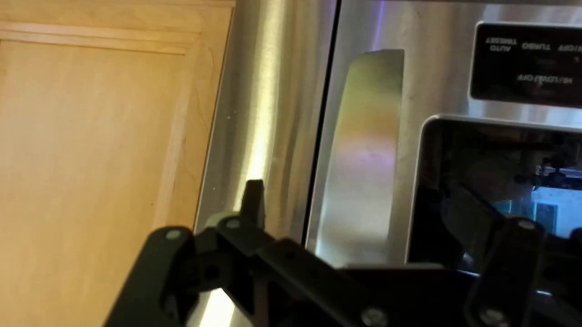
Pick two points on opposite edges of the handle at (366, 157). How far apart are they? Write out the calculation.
Actual span ≈ 3.6 cm
Endpoints: (329, 154), (396, 160)
Apparent span = sqrt((396 - 329)^2 + (160 - 154)^2) = 67 px
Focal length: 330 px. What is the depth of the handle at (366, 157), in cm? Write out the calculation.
Distance from the camera = focal length * actual span / apparent span = 330 * 3.6 / 67 = 17.7 cm
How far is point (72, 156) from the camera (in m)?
0.35
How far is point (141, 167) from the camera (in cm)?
33.1
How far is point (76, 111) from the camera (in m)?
0.36
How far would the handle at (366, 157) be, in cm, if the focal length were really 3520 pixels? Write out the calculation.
Distance from the camera = focal length * actual span / apparent span = 3520 * 3.6 / 67 = 189.1 cm
